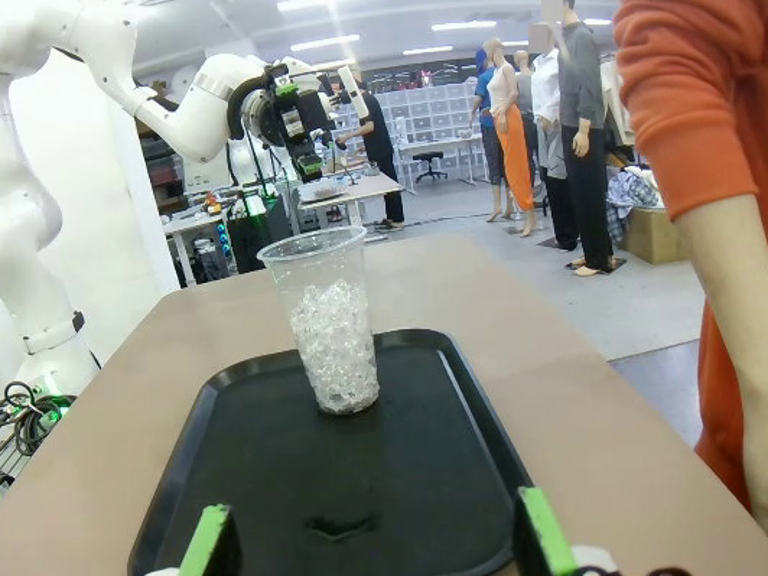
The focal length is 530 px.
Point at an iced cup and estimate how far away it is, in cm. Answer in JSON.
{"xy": [332, 326], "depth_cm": 39.9}
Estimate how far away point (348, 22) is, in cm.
487.0
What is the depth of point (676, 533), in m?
0.229
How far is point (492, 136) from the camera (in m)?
4.300
